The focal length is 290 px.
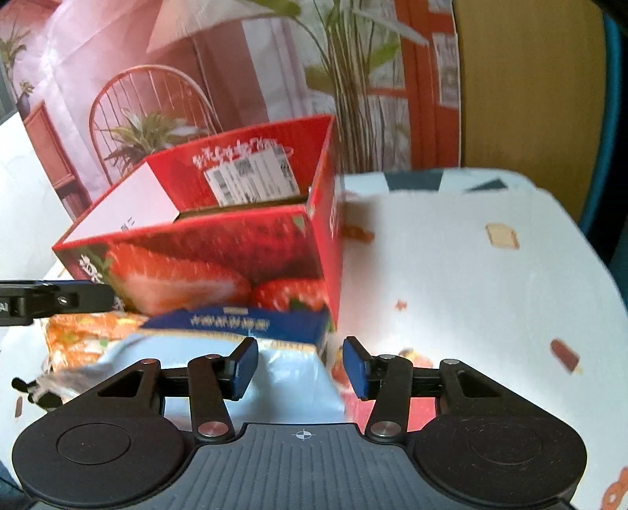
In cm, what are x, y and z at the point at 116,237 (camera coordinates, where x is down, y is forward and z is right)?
(-3.1, 21.3, -15.9)

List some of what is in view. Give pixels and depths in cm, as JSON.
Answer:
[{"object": "big printed backdrop", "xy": [165, 79], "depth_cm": 49.3}, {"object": "table", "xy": [451, 275], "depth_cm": 27.9}]

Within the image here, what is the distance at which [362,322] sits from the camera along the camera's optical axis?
0.264 meters

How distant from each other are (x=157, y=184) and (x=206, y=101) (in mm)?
250

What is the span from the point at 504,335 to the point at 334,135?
0.887 ft

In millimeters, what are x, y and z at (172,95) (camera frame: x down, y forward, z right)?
(-402, 525, -295)

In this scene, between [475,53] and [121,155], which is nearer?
[475,53]

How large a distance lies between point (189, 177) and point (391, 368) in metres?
0.434

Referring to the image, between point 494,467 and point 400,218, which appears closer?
point 494,467

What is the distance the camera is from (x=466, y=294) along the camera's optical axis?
257 millimetres

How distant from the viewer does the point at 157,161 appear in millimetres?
408

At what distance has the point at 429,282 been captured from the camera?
280 millimetres

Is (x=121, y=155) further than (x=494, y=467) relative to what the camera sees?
Yes

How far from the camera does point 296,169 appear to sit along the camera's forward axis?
0.389 metres

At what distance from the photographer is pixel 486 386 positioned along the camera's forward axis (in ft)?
0.224

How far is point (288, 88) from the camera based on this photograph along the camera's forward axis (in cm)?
49.9

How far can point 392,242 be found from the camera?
13.11 inches

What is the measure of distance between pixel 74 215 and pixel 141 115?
550mm
